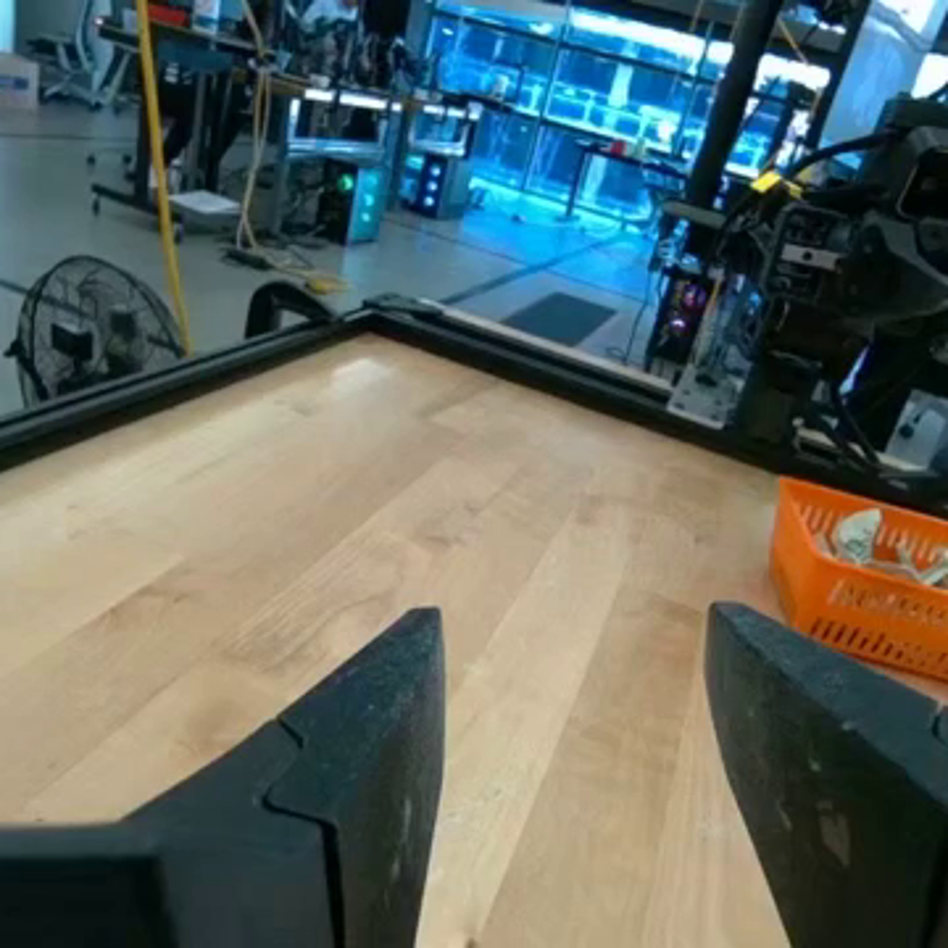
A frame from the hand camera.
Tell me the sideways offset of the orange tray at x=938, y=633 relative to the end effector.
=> 224 mm to the right.
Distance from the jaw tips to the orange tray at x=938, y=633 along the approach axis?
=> Approximately 297 mm.
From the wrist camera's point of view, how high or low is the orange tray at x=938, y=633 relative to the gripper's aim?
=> That's 171 mm down, gripper frame.
